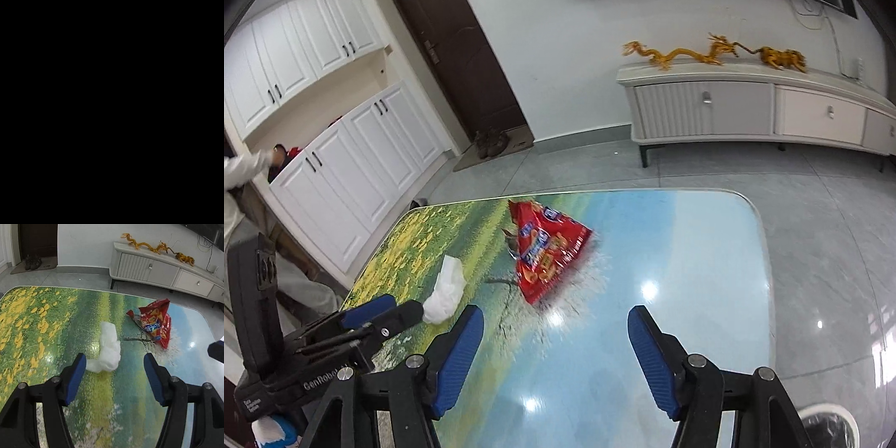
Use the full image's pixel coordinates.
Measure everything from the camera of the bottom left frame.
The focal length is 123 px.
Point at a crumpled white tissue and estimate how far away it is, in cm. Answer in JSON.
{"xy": [108, 348], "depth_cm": 15.7}
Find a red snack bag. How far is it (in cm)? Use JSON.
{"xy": [153, 322], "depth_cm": 20.4}
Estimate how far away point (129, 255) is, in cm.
89.2
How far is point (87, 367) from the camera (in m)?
0.153
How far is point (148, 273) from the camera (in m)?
1.026
